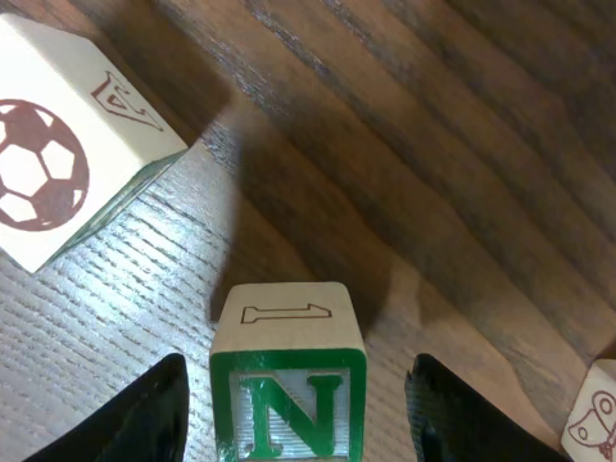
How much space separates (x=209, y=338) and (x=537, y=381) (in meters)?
0.090

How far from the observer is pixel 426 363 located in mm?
88

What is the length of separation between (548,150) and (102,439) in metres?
0.106

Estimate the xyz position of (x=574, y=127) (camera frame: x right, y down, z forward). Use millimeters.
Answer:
(60, -23, 96)

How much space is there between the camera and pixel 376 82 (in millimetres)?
92

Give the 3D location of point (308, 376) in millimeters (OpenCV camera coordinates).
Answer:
(0, 27, 77)

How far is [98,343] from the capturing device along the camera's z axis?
108mm

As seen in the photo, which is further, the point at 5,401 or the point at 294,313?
the point at 5,401

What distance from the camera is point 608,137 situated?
97 millimetres

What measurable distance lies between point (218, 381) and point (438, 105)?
2.92 inches

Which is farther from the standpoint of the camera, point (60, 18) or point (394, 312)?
point (394, 312)

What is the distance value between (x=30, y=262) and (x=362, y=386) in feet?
0.208

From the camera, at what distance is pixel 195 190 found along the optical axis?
0.097 m

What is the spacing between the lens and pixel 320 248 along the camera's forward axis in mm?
103

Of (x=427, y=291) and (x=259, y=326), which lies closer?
(x=259, y=326)

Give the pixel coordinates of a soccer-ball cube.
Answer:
(27, 153)

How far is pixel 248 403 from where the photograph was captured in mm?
78

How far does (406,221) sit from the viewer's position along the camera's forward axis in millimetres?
101
